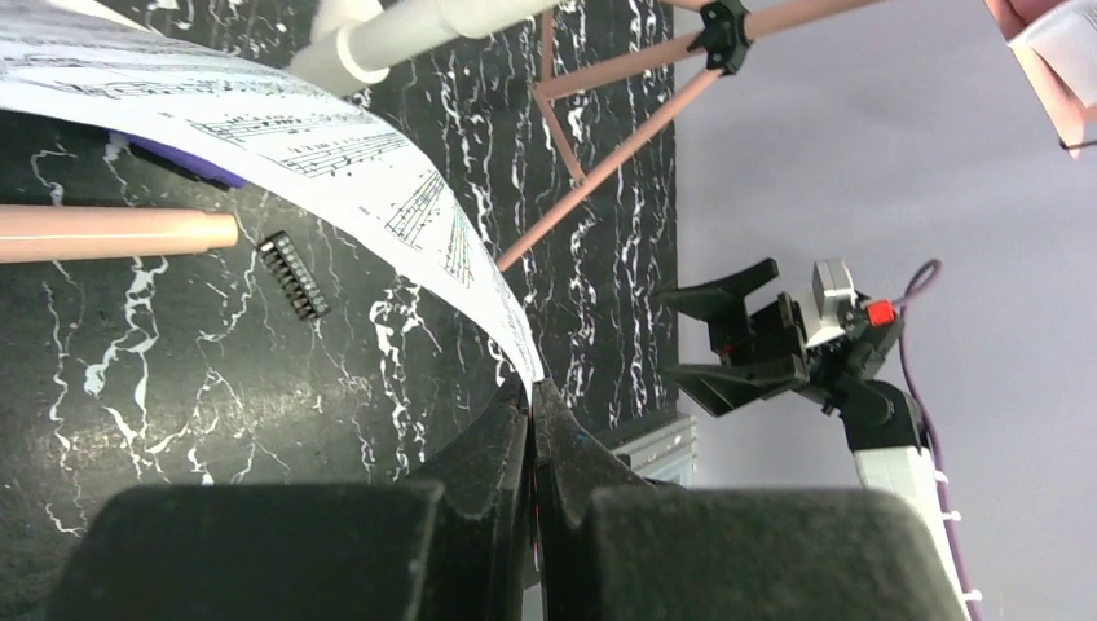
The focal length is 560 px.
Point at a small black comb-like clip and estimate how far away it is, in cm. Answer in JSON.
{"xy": [280, 252], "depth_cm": 45.0}
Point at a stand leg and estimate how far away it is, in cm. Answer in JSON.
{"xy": [706, 78], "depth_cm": 45.7}
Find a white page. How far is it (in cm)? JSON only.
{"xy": [1061, 48], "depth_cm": 32.0}
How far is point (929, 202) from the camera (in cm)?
67.0
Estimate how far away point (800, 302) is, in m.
0.53
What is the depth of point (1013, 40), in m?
0.31
